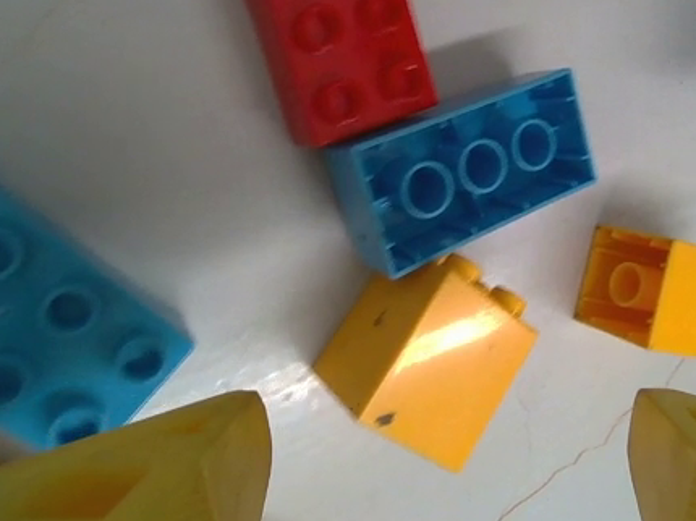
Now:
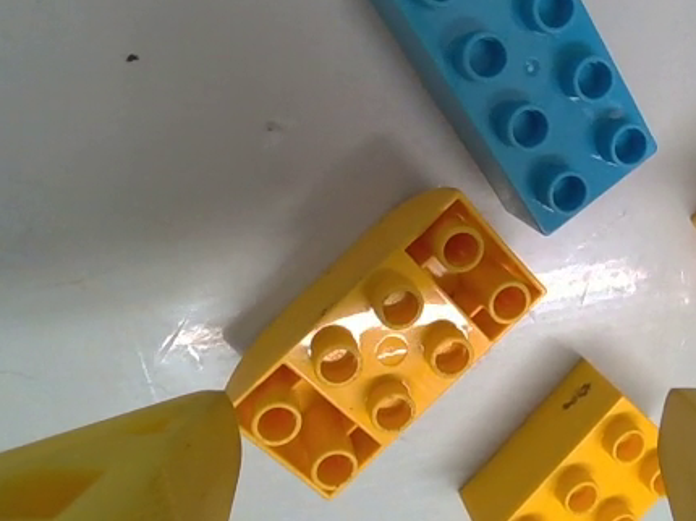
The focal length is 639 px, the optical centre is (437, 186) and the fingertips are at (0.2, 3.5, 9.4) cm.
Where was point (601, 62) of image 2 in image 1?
[69, 292]
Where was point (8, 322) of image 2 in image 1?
out of view
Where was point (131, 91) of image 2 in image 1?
out of view
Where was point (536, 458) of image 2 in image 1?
out of view
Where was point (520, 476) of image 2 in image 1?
out of view
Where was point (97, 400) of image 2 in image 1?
out of view
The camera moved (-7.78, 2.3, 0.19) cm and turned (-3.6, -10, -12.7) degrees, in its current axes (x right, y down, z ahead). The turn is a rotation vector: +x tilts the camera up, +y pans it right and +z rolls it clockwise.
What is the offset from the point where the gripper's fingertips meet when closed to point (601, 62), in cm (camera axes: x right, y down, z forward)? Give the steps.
Match in image 1: (69, 292)
Lens distortion: small
Corrected for the turn = (69, 292) rotated by (3.6, 10, 12.7) degrees = (197, 180)
Parallax in x = 197 − 601 = -404 px
Pixels from centre = 197 − 437 = -240 px
Depth = (focal length × move right − pixels from centre × move ahead) ÷ parallax = (639 × (-7.78) − (-240) × 0.19) ÷ (-404) = (-4971.42 − (-45.6)) ÷ (-404) = -4925.82 ÷ (-404) = 12.2 cm
Right of the camera = (x − centre x) × depth ÷ focal length = (601 − 437) × 12.2 ÷ 639 = 3.1 cm
Down from the camera = (y − centre y) × depth ÷ focal length = (62 − 186) × 12.2 ÷ 639 = -2.4 cm
Offset = (right, down, depth) − fingertips = (3.1, -2.4, 12.2) − (0.2, 3.5, 9.4) = (2.9, -5.9, 2.8) cm
Would the fingertips close on that exact spot? no
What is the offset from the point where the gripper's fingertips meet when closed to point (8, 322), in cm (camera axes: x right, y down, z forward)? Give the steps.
Match in image 1: out of view, so can't triangulate
Depth by eye ≈ 12.4 cm
Right of the camera = (x − centre x) × depth ÷ focal length = (8 − 437) × 12.4 ÷ 639 = -8.3 cm
Down from the camera = (y − centre y) × depth ÷ focal length = (322 − 186) × 12.4 ÷ 639 = 2.6 cm
Offset = (right, down, depth) − fingertips = (-8.3, 2.6, 12.4) − (0.2, 3.5, 9.4) = (-8.5, -0.9, 3.0) cm
Would the fingertips close on that exact spot? no
